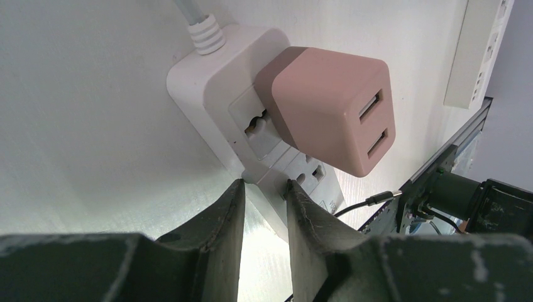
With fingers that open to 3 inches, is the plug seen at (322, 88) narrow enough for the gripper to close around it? Yes
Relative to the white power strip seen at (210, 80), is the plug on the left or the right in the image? Right
